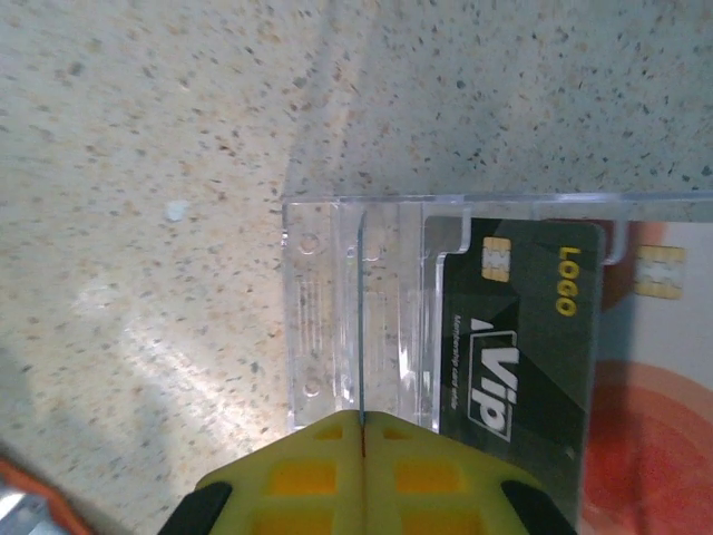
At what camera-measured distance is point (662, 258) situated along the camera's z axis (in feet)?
0.28

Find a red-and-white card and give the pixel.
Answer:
[652,447]

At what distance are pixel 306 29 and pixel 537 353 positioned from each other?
0.14 m

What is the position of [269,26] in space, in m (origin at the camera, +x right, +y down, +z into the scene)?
(-0.034, -0.094, 0.165)

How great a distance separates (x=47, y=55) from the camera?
164 millimetres

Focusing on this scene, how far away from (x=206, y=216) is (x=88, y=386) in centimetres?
9.1

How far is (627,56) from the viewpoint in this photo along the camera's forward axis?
172 millimetres

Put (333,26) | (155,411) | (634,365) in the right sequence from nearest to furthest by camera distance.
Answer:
(634,365) < (333,26) < (155,411)

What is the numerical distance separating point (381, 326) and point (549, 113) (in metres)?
0.11

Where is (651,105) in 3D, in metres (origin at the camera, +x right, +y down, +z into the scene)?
(0.119, -0.068, 0.175)

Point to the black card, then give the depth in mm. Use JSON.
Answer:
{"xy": [523, 334], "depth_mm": 106}

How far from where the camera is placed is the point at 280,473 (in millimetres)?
71

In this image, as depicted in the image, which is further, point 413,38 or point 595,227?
point 413,38

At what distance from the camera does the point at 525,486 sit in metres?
0.06

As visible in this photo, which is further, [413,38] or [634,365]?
[413,38]

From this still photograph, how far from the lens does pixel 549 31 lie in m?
0.17

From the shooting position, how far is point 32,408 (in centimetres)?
18.7

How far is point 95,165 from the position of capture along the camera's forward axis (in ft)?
0.56
